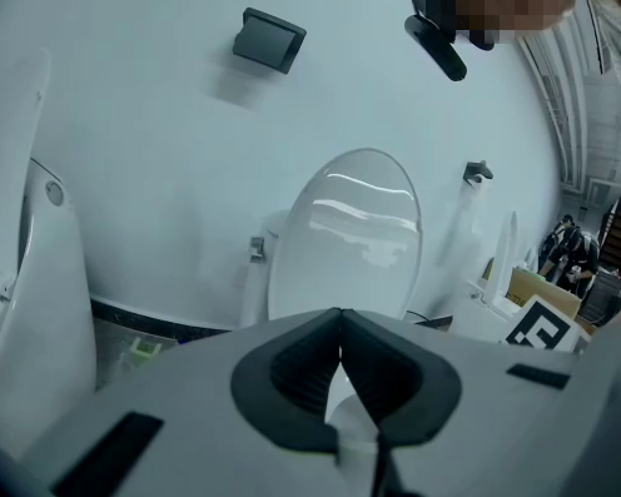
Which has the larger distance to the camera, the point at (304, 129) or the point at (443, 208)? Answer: the point at (443, 208)
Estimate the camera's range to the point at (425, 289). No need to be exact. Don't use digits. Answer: one hundred centimetres
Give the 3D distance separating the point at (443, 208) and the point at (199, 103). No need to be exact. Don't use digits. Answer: one hundred nine centimetres
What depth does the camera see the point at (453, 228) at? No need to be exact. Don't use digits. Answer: eighty-eight centimetres
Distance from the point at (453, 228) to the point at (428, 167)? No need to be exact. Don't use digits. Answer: forty-four centimetres
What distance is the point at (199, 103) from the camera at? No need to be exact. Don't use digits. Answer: forty centimetres
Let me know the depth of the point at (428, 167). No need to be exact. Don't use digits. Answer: sixty-seven centimetres
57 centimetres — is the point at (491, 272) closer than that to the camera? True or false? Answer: false
